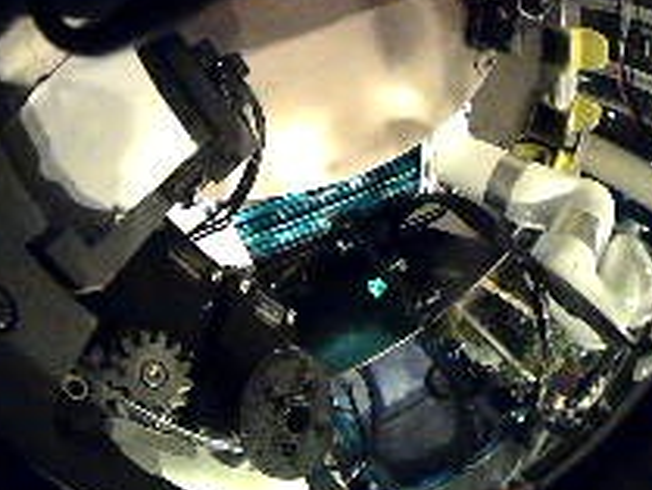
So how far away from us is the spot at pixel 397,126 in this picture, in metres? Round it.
roughly 0.24 metres

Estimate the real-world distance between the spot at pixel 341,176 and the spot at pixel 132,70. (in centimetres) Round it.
roughly 22 centimetres

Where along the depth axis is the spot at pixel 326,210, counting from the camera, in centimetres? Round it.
roughly 37 centimetres

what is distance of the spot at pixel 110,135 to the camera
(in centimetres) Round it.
roughly 13 centimetres

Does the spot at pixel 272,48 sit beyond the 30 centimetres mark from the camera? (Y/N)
N

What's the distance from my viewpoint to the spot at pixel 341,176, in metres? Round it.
roughly 0.25 metres

